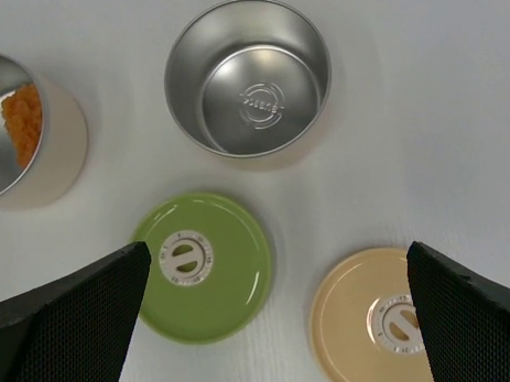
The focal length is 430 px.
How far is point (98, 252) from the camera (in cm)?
34.9
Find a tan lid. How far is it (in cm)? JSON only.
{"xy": [365, 329], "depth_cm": 31.4}
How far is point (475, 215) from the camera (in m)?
0.325
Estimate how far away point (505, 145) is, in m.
0.331
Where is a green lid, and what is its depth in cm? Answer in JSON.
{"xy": [208, 286], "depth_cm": 32.8}
